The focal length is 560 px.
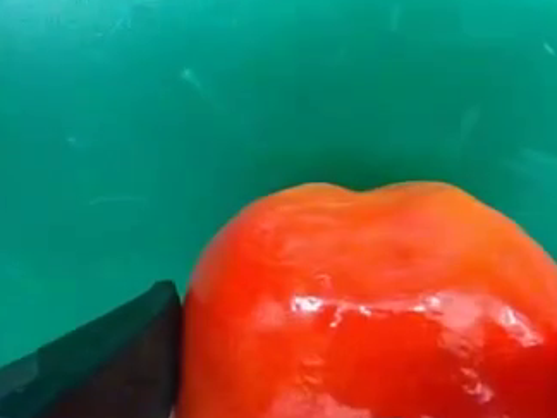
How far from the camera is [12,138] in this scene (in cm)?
13.4

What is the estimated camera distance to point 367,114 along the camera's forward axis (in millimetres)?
119

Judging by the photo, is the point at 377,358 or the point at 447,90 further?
the point at 447,90

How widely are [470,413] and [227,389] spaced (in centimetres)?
3.8

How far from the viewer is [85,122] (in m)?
0.130

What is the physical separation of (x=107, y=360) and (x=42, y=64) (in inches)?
2.97

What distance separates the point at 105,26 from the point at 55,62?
15 millimetres

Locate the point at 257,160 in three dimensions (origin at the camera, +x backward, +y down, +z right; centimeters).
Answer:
(-12.8, -1.1, -0.5)

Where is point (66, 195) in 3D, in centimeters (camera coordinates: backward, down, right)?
(-14.0, -0.3, -5.1)

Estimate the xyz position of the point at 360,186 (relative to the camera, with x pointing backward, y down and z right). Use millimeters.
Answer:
(-128, -5, 19)

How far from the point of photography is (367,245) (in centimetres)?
8.8

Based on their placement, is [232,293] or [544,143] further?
[544,143]

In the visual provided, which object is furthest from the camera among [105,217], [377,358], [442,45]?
[105,217]

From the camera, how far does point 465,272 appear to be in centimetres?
8.3

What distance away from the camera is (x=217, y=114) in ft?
0.408

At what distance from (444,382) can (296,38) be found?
0.072m

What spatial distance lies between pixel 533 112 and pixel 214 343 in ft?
0.263

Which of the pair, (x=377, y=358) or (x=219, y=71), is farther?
(x=219, y=71)

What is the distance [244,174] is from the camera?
0.428ft

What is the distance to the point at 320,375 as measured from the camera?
3.30 inches

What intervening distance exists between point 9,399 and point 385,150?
0.283 ft

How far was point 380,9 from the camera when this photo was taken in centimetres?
10.9

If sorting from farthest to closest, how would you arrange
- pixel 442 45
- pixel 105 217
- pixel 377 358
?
1. pixel 105 217
2. pixel 442 45
3. pixel 377 358
